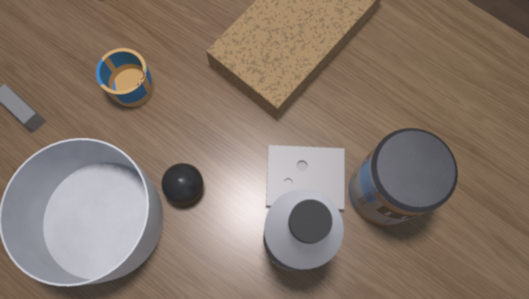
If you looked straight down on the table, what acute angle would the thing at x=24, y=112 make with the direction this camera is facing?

51 deg.

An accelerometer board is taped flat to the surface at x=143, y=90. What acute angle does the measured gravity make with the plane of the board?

2 deg.

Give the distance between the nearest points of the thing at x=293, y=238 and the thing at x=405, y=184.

4 centimeters.

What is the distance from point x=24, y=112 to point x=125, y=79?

11 centimeters.

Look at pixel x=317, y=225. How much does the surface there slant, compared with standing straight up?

90 deg.

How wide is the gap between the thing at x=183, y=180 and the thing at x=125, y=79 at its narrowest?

8 centimeters.

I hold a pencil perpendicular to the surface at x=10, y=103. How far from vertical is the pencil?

0 deg.

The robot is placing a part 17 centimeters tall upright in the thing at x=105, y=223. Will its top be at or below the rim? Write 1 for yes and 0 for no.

0

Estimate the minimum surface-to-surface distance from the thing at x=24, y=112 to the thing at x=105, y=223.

6 centimeters.

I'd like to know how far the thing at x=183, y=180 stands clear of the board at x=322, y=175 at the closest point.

7 centimeters.

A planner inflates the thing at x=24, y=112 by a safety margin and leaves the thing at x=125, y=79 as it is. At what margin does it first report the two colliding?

7 centimeters.

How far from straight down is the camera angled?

15 deg.

